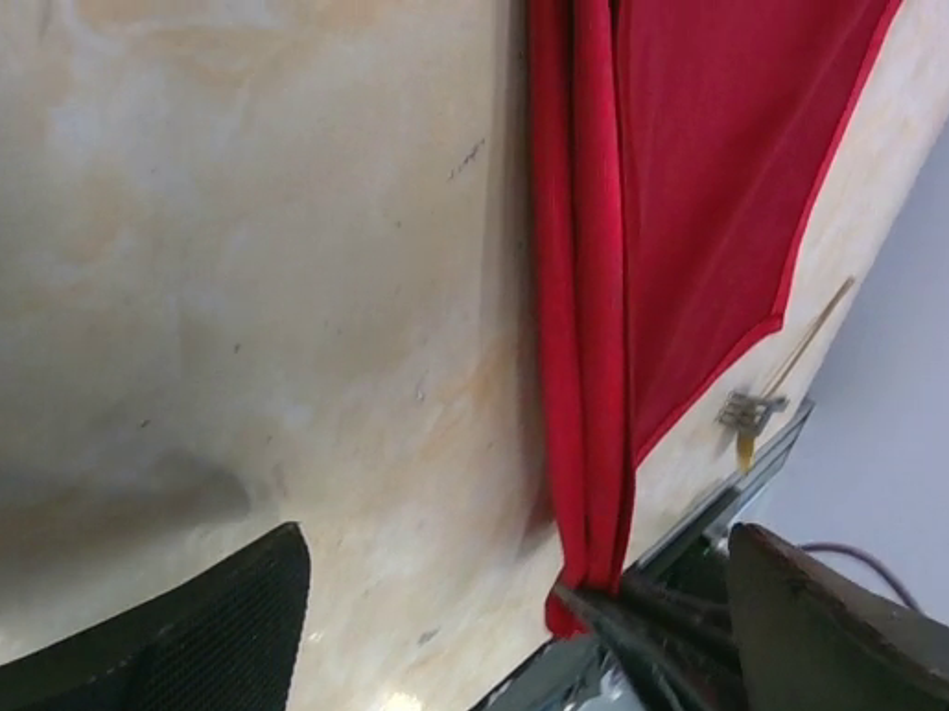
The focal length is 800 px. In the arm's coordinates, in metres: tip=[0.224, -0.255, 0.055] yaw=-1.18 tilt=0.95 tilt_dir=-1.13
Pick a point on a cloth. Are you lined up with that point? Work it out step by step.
Cloth: pixel (691, 93)
Going straight down, the gripper lands at: (354, 448)
Offset right in the picture ~ 0.124 m
Offset up in the picture ~ 0.032 m
Picture right, in the arm's axes = (cos(yaw), sin(yaw)) = (cos(-1.18), sin(-1.18)) = (0.381, -0.925)
Picture up, in the arm's axes = (-sin(yaw), cos(yaw)) = (0.925, 0.381)
Move = offset right * picture right + offset up * picture up = 0.124 * (0.381, -0.925) + 0.032 * (0.925, 0.381) = (0.077, -0.103) m
Target = tip + move = (0.224, -0.255) + (0.077, -0.103) = (0.301, -0.358) m
Distance to move = sqrt(0.077**2 + (-0.103)**2) = 0.129 m
Lined up (within 0.02 m)? 0.129 >= 0.02, so no
